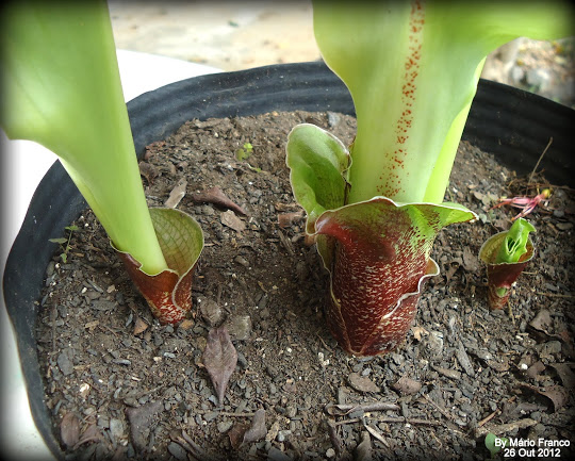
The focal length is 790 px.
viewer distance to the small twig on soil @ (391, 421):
369 mm
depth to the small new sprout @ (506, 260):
392 mm
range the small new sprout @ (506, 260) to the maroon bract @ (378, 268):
86 mm
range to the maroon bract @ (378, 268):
340 mm
